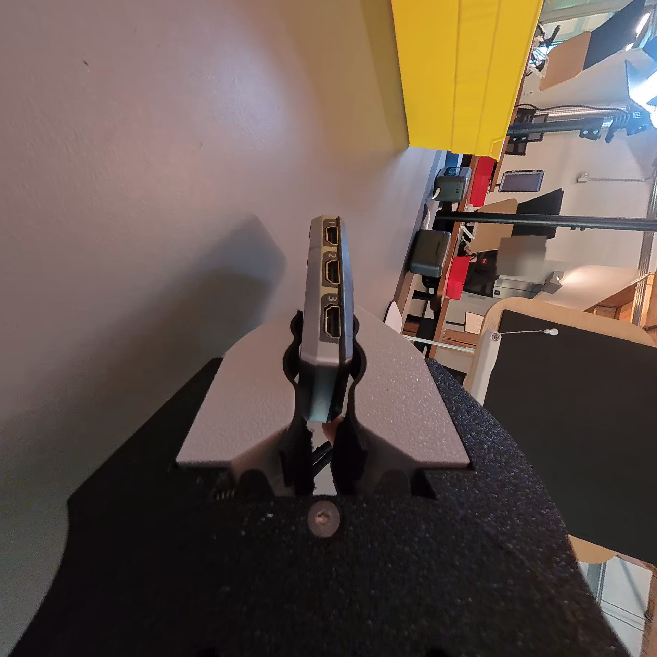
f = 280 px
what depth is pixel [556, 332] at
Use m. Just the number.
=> 0.409
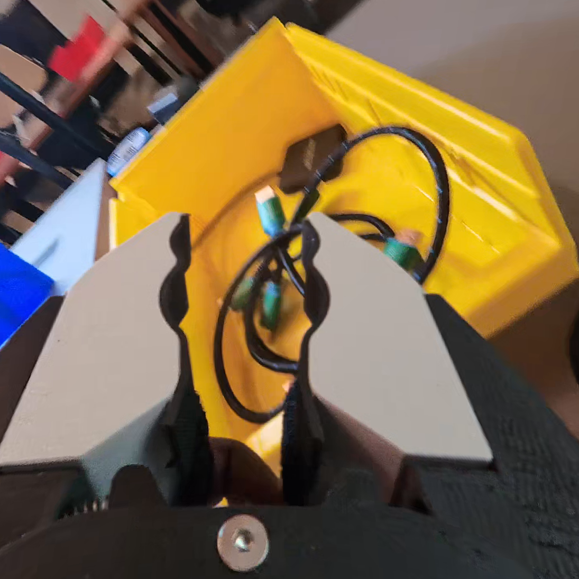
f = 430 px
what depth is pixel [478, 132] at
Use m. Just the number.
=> 0.171
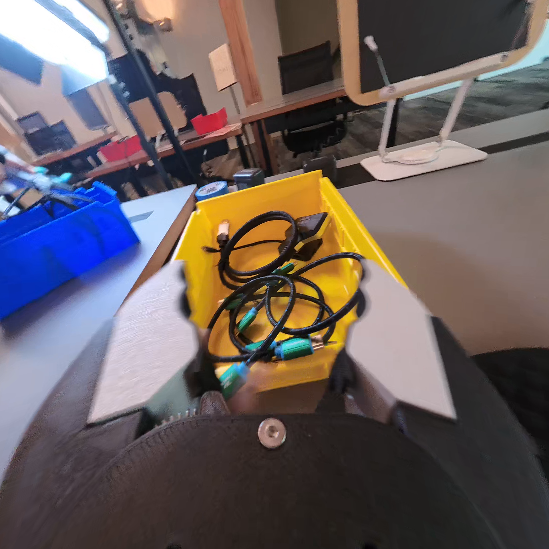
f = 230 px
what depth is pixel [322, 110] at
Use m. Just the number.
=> 1.588
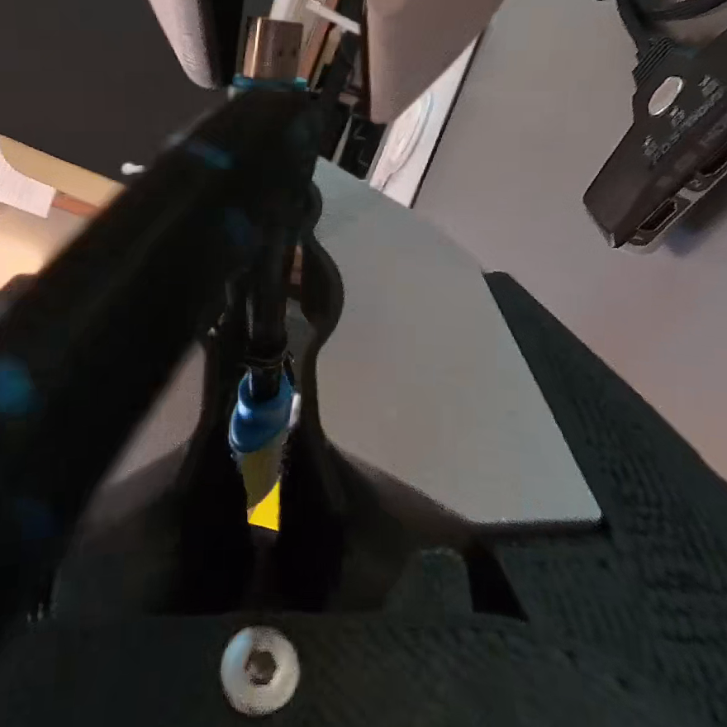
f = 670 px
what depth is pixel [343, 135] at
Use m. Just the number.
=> 1.900
